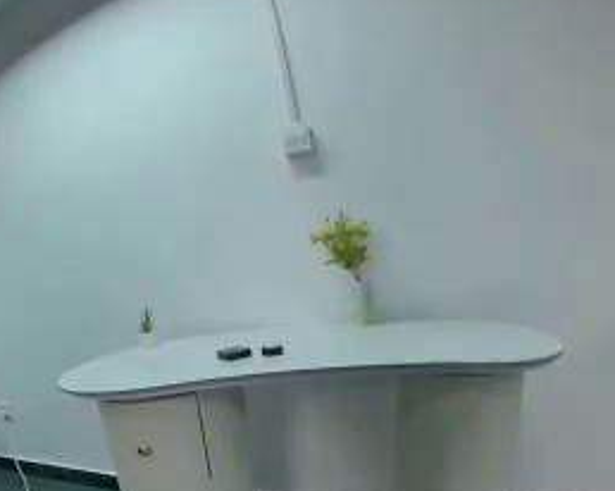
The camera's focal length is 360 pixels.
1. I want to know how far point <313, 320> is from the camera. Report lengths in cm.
From where the picture was taken, point <313, 320> is about 113.0 centimeters away.
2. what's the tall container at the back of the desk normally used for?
Holding flowers or stems
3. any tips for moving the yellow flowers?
Grip the vase, keep it upright
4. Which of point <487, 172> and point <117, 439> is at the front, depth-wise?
Of point <487, 172> and point <117, 439>, the lower depth value goes to point <117, 439>.
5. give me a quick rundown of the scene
A pale desk with a curved top stands against a plain, light wall. On it are a vase of yellow flowers, a small potted plant and two small dark objects. A white box with a conduit running up from it is mounted on the wall above.
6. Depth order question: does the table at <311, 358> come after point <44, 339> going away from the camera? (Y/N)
N.
